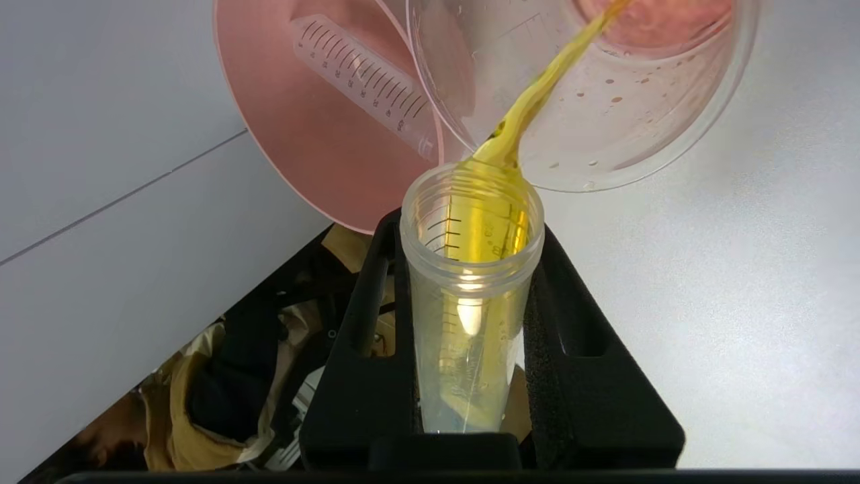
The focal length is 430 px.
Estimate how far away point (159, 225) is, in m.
0.415
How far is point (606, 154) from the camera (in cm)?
12.3
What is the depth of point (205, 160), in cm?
40.4
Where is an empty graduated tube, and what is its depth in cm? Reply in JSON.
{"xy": [363, 74], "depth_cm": 22.5}
